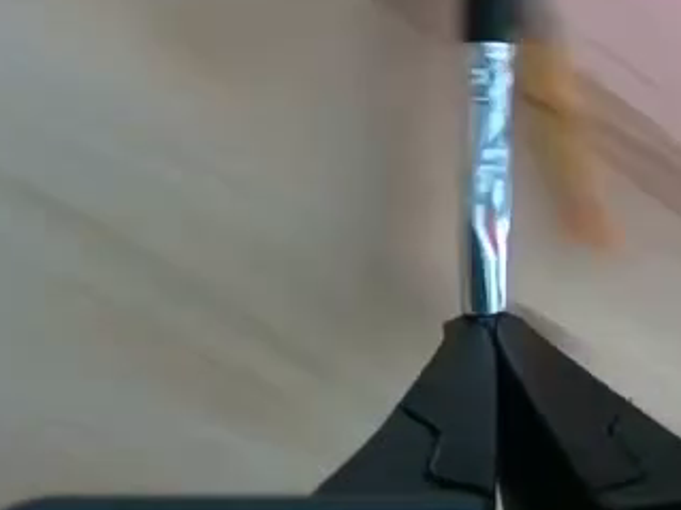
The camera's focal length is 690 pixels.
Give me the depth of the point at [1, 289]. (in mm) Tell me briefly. Approximately 99 mm.
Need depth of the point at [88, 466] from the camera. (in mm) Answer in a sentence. That's 106 mm.
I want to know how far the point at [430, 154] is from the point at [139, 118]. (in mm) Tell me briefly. 46 mm or so.
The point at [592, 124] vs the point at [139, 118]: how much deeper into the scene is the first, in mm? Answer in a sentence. I'd say 23 mm.
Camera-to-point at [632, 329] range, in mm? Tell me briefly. Approximately 134 mm.
